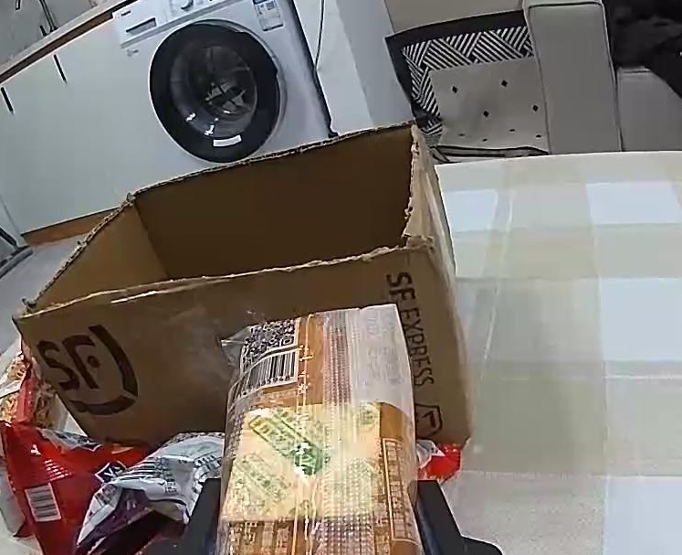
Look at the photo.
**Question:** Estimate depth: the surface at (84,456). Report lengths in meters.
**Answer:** Approximately 0.240m

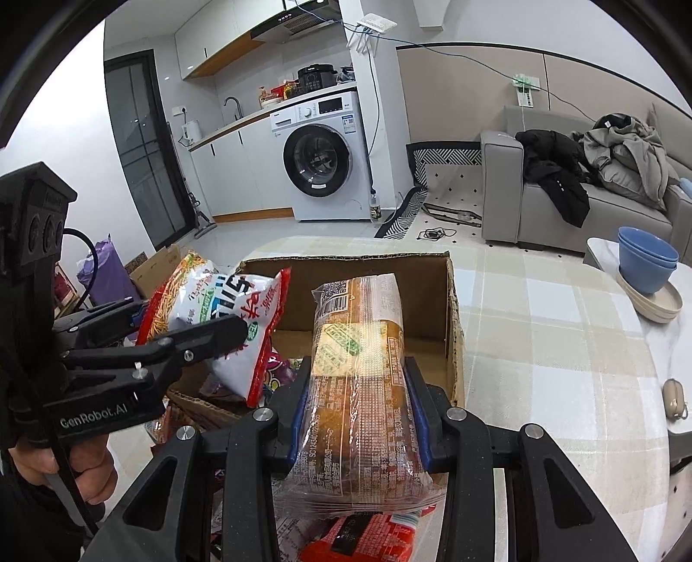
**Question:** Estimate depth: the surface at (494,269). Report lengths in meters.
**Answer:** Approximately 0.369m

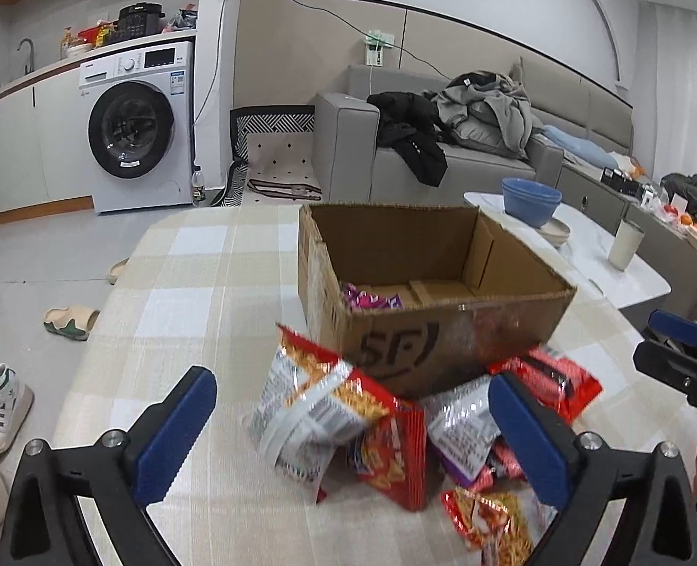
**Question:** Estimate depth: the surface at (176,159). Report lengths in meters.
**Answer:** Approximately 1.908m

